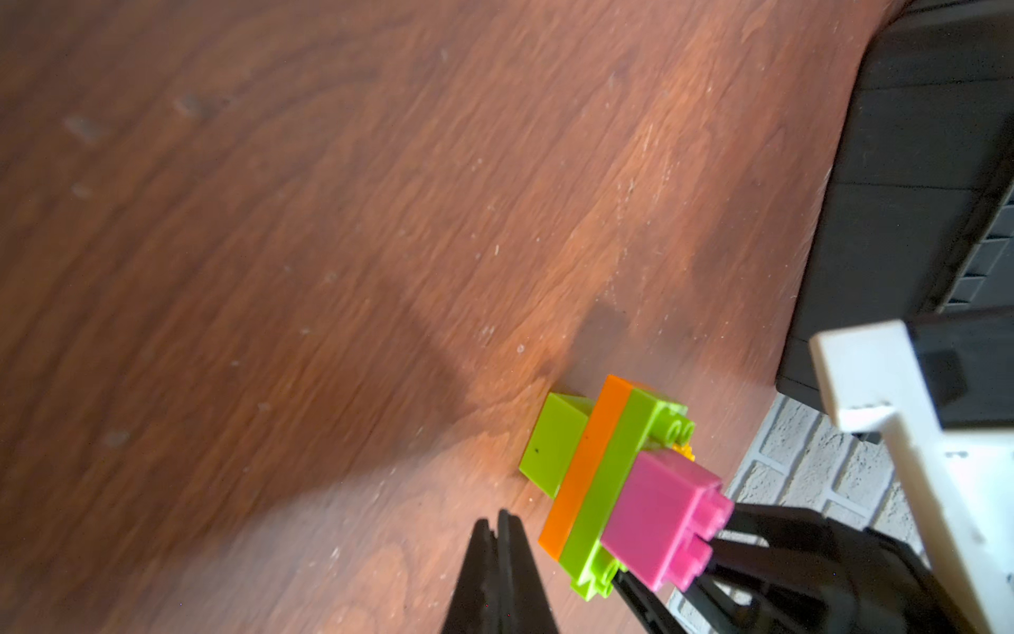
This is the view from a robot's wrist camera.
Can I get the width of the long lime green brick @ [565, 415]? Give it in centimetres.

1.7 cm

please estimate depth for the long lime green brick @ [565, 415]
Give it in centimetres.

13.1 cm

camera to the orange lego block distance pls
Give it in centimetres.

11.9 cm

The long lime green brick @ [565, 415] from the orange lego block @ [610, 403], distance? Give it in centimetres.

1.9 cm

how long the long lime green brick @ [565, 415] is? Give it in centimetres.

3.4 cm

